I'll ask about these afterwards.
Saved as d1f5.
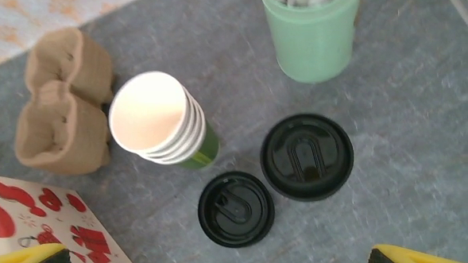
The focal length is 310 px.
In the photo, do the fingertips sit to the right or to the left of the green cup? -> left
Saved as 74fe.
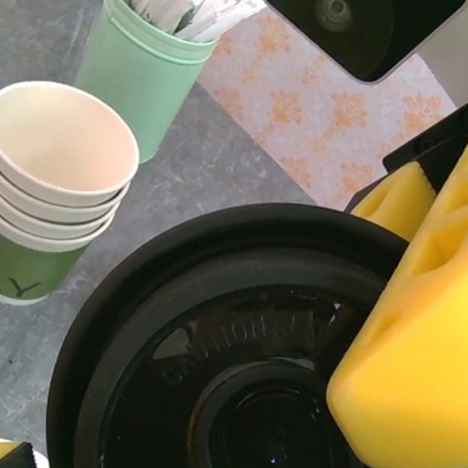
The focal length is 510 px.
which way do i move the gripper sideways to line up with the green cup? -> left
